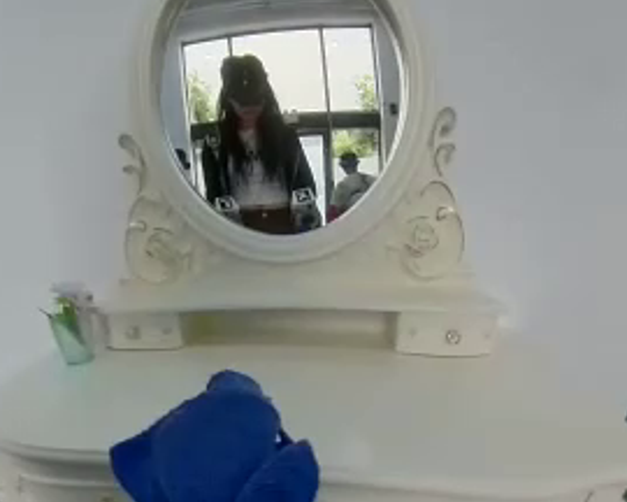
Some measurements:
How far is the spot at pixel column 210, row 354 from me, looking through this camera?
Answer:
Roughly 57.1 cm from the viewpoint.
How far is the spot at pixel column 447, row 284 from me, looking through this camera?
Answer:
Roughly 67.6 cm from the viewpoint.
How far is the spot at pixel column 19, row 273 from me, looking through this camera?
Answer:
Roughly 73.9 cm from the viewpoint.
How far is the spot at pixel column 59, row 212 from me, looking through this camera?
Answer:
Roughly 71.9 cm from the viewpoint.
